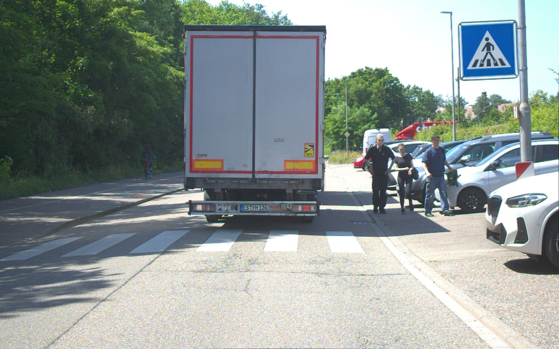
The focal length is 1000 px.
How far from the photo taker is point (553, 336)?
25.7ft

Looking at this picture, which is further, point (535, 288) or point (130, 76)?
point (130, 76)

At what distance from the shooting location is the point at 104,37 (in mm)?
47448

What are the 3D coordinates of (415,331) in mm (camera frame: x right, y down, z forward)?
(1166, 1347, 8421)

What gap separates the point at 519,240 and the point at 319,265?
2.81 metres

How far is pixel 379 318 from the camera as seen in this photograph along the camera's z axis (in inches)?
354

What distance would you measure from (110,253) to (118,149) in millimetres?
38554

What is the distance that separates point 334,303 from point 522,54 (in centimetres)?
582

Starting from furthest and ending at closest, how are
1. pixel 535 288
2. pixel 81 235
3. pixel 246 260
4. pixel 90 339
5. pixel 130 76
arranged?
pixel 130 76
pixel 81 235
pixel 246 260
pixel 535 288
pixel 90 339

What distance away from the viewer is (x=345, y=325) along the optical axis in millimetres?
8592

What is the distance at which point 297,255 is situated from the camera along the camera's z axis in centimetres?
1424

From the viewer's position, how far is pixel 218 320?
28.6 feet

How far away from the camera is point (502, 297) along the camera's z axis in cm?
1001

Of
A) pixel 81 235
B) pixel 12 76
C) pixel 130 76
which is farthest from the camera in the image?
pixel 130 76

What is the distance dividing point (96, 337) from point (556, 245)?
5614mm

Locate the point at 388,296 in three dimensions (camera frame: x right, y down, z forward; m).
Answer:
(1.15, 1.30, 10.35)

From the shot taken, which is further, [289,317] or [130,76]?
[130,76]

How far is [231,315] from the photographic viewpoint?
905cm

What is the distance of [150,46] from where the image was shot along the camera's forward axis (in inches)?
2283

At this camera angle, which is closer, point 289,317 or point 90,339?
point 90,339

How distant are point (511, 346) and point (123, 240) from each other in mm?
10505

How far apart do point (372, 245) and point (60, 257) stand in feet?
16.1

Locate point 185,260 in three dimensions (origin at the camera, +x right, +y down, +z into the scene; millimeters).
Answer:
(-1252, 1217, 13627)
